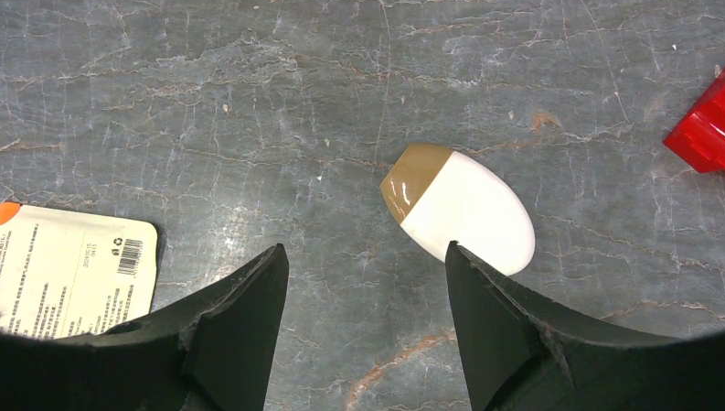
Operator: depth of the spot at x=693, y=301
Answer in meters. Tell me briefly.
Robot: The depth is 0.243 meters.
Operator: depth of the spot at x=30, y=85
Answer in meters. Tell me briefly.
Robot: The depth is 0.273 meters.
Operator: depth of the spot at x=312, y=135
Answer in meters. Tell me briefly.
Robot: The depth is 0.263 meters.
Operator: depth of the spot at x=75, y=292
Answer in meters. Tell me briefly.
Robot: The depth is 0.251 meters.
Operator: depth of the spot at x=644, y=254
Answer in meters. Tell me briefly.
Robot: The depth is 0.247 meters.
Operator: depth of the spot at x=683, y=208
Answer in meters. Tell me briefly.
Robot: The depth is 0.250 meters.
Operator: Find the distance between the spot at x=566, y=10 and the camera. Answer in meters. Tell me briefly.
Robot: It's about 0.268 meters away.
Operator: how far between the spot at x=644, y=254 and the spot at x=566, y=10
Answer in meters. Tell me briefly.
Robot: roughly 0.171 meters
